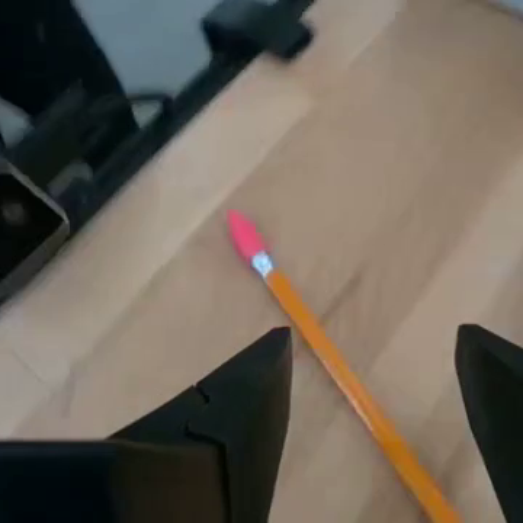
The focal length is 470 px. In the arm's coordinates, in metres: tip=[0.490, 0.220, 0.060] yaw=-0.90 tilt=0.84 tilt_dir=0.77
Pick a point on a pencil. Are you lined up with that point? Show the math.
Pencil: pixel (333, 356)
Spot straight below the gripper: (375, 395)
Error right in the picture ≈ -0.015 m
Error up in the picture ≈ 0.013 m
Picture right, in the arm's axes = (cos(yaw), sin(yaw)) = (cos(-0.90), sin(-0.90)) = (0.622, -0.783)
Picture up, in the arm's axes = (-sin(yaw), cos(yaw)) = (0.783, 0.622)
Move = error right × picture right + error up × picture up = -0.015 × (0.622, -0.783) + 0.013 × (0.783, 0.622) = (0.001, 0.020) m
Target = tip + move = (0.490, 0.220) + (0.001, 0.020) = (0.491, 0.240) m
Length of the move = √(0.001² + 0.020²) = 0.02002 m
Lined up (within 0.02 m)? 0.02002 ≥ 0.02, so no
